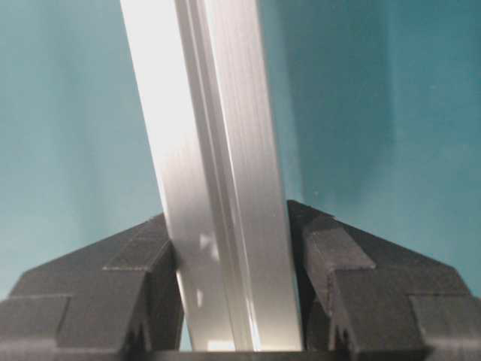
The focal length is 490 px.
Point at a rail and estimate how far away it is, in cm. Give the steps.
Pixel: (219, 195)
Edge pixels: (158, 183), (278, 165)
Apparent size = √((278 - 158)² + (183 - 165)²) = 121 px
Actual size ≈ 2.8 cm
Distance = focal length · actual size / apparent size = 490 · 2.8 / 121 = 11.3 cm
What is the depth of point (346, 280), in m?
0.090
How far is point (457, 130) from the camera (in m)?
0.269
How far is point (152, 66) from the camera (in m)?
0.107
